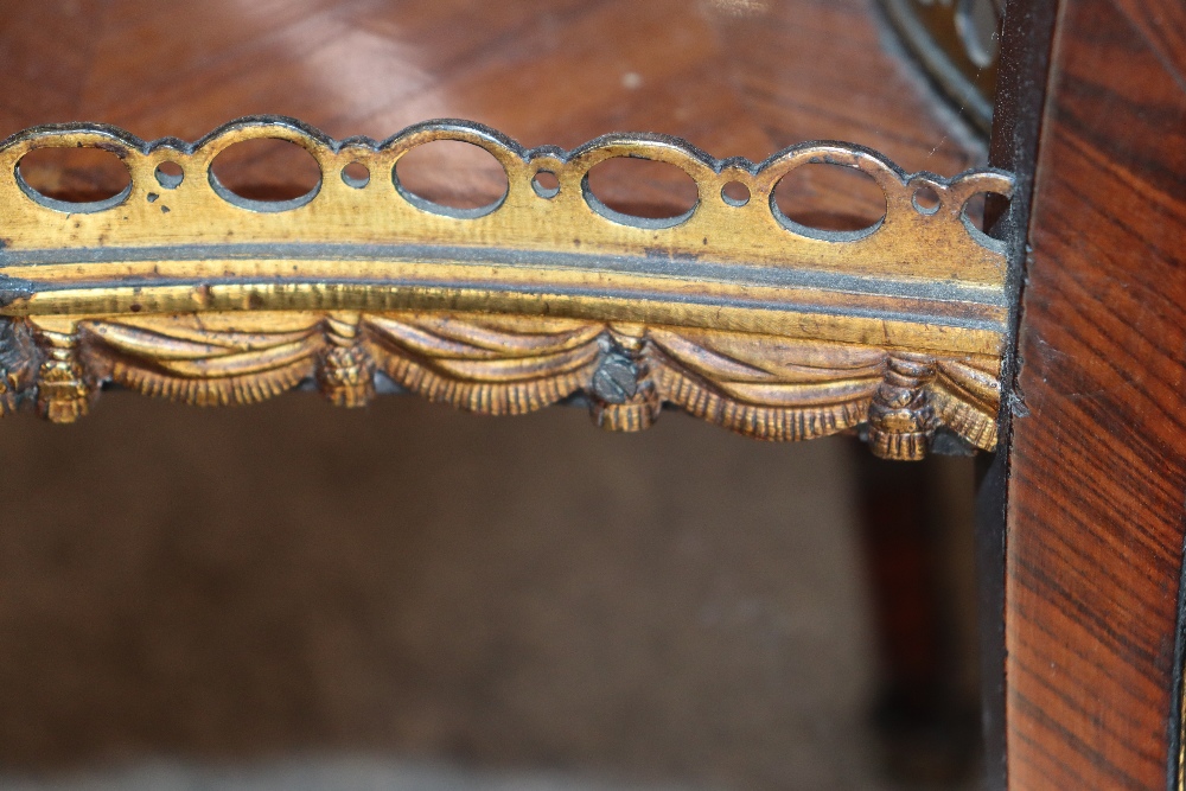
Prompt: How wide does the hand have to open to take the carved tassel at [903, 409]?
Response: 0.4 inches

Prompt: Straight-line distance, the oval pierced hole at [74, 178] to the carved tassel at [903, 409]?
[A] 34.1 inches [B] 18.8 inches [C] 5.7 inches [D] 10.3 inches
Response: C

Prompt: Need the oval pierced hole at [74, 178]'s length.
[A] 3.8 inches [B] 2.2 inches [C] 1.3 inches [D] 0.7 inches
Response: D

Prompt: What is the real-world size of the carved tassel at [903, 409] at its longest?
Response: 0.6 inches

